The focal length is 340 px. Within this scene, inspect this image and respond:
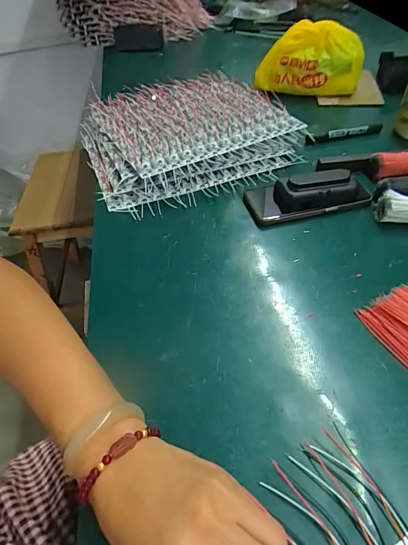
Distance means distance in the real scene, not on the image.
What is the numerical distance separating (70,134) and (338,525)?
1369 mm

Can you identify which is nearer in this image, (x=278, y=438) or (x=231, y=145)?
(x=278, y=438)

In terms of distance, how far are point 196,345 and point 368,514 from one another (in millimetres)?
184

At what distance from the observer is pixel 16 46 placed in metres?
1.101

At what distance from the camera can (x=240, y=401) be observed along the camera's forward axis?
0.297 meters

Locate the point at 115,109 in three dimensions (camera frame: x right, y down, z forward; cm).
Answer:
(-15.7, -28.8, 60.7)

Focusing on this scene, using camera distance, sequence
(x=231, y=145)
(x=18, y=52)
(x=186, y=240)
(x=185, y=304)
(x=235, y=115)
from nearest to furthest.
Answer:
1. (x=185, y=304)
2. (x=186, y=240)
3. (x=231, y=145)
4. (x=235, y=115)
5. (x=18, y=52)

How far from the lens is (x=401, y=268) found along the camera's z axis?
0.388 metres

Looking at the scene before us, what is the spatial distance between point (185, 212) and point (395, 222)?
0.270 m

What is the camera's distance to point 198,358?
32.5 centimetres

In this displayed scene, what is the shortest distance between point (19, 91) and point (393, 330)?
1372 millimetres

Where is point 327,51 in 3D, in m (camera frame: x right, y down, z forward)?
(0.217, -0.387, 0.600)

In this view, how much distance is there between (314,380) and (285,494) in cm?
9.5

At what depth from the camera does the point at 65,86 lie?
3.751ft

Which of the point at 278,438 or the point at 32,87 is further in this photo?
the point at 32,87

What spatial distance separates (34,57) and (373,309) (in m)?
1.277

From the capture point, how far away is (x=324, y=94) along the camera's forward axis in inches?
25.77

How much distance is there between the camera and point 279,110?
0.576 meters

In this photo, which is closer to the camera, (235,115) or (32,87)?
(235,115)

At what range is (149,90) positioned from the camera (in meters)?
0.660

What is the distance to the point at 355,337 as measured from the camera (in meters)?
0.336

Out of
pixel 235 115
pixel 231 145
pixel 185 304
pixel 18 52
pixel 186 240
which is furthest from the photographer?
pixel 18 52

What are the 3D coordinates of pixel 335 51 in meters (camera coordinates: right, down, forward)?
(0.229, -0.383, 0.594)
